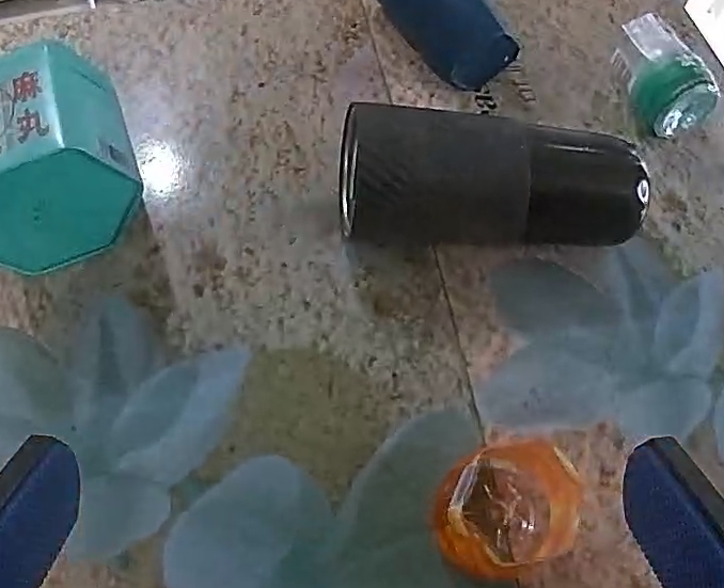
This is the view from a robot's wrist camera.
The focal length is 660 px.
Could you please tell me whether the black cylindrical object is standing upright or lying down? Lying on its side
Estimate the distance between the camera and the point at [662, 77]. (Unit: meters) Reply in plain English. The point at [662, 77] sits about 0.381m away.
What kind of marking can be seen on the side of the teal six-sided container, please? Red Chinese characters
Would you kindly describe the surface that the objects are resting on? They are on a speckled, stone-like surface with large bluish-green floral shapes.
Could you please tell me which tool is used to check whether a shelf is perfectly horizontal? A spirit level
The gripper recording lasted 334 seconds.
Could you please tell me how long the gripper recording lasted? 334 seconds
